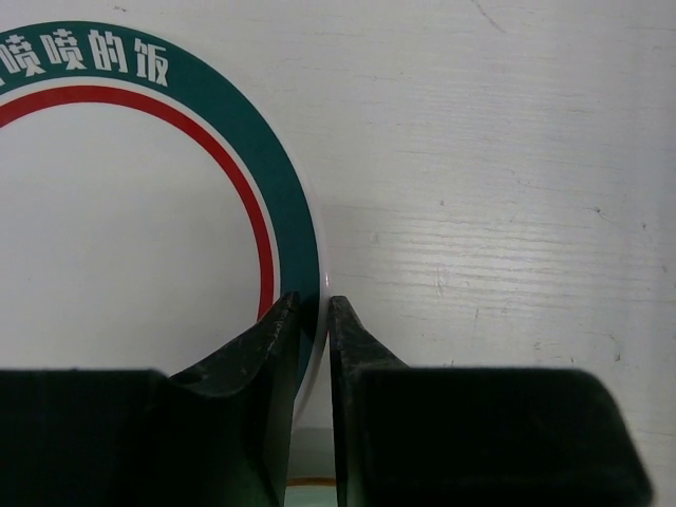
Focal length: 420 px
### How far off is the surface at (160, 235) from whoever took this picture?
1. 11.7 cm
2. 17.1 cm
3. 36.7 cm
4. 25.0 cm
2

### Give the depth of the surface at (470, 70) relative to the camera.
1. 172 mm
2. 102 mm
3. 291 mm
1

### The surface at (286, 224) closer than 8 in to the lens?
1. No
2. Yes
2

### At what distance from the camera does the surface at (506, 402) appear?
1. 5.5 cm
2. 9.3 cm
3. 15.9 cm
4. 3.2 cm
4

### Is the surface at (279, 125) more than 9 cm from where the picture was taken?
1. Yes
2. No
1

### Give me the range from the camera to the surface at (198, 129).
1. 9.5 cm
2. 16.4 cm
2

